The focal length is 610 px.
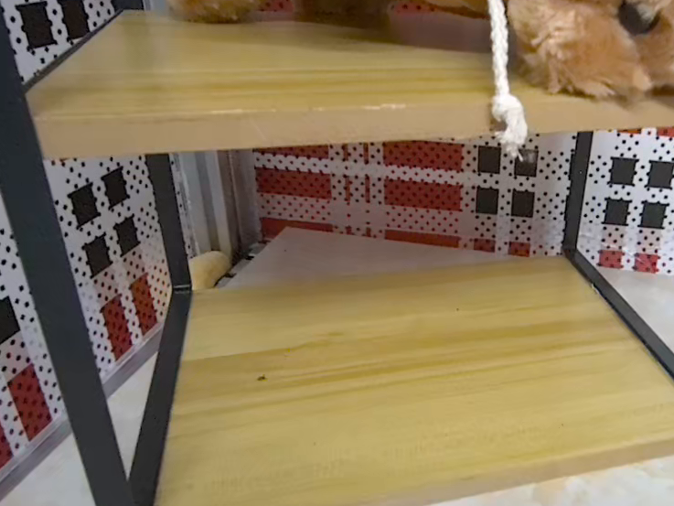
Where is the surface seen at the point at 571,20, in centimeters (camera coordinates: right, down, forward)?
(7.7, -7.1, 19.4)

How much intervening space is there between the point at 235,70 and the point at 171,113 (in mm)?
56

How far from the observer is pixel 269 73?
0.245 meters

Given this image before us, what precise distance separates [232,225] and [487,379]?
27.7 cm

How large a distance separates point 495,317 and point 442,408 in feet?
0.305

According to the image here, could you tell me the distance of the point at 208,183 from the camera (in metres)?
0.519

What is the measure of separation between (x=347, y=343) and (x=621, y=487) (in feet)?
0.574

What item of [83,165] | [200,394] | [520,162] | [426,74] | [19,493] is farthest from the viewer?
[520,162]

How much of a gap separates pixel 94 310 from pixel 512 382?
287mm

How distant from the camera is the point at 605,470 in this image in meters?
0.283

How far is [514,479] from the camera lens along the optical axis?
28.1 centimetres

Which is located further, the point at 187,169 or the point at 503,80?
the point at 187,169

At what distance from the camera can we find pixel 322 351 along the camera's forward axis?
37.3 centimetres

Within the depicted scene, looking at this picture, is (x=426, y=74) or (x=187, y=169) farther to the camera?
(x=187, y=169)

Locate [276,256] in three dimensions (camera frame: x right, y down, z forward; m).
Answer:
(-0.041, 0.004, 0.512)

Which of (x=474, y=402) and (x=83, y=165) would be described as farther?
(x=83, y=165)

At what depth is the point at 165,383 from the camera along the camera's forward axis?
36.0cm

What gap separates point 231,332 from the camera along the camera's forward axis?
39.9cm

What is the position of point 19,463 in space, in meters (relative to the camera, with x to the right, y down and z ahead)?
(-0.180, 0.119, 0.416)

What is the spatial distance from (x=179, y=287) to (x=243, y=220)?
0.125 metres

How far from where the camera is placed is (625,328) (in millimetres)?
365

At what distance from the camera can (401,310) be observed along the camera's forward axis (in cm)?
40.7

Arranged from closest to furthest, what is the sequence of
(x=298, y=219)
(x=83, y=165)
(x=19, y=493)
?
1. (x=19, y=493)
2. (x=83, y=165)
3. (x=298, y=219)
